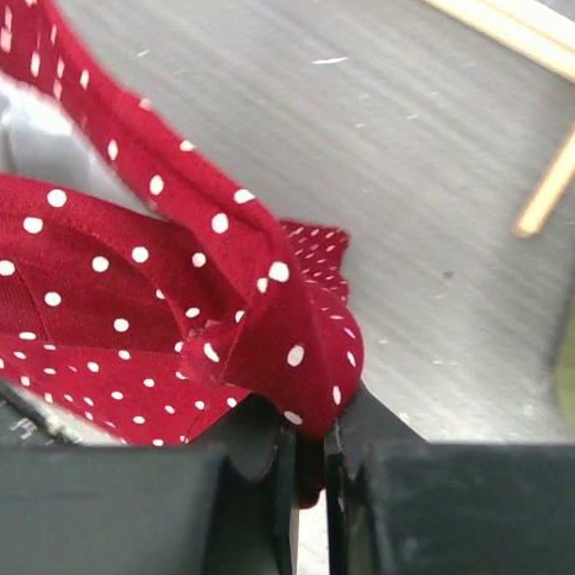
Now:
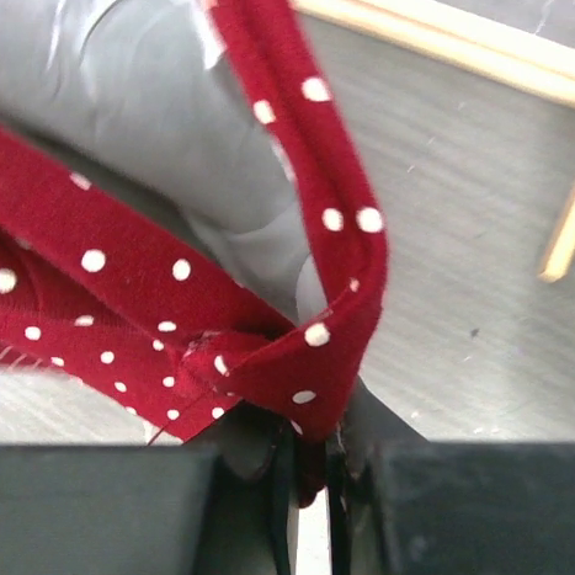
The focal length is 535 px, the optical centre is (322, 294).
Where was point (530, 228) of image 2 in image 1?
[512, 187]
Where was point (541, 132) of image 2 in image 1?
[536, 100]
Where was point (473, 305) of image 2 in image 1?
[450, 250]
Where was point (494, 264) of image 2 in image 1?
[475, 215]
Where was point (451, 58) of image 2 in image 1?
[465, 17]
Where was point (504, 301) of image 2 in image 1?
[478, 250]
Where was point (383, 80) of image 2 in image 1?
[399, 29]
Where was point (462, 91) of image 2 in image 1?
[470, 51]
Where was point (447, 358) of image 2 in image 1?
[420, 295]
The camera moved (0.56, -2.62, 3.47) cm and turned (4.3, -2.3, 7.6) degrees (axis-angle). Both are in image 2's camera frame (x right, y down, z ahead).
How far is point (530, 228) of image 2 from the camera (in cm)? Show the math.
In image 1: (512, 187)
Lens distortion: small
Corrected for the turn = (512, 187) rotated by (-4.3, 2.3, -7.6) degrees = (520, 201)
Parallax in y = 201 − 228 = -27 px
Pixels from centre = 201 − 294 = -93 px
Depth = (focal length × move down − pixels from centre × move ahead) / parallax = (535 × (-2.62) − (-93) × 3.47) / (-27) = (-1401.7 − (-322.71)) / (-27) = -1078.99 / (-27) = 40.0 cm
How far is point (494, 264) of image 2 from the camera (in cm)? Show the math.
In image 1: (475, 215)
Lens distortion: small
Corrected for the turn = (475, 215) rotated by (-4.3, 2.3, -7.6) degrees = (488, 234)
Parallax in y = 234 − 264 = -30 px
Pixels from centre = 234 − 294 = -60 px
Depth = (focal length × move down − pixels from centre × move ahead) / parallax = (535 × (-2.62) − (-60) × 3.47) / (-30) = (-1401.7 − (-208.2)) / (-30) = -1193.5 / (-30) = 39.8 cm
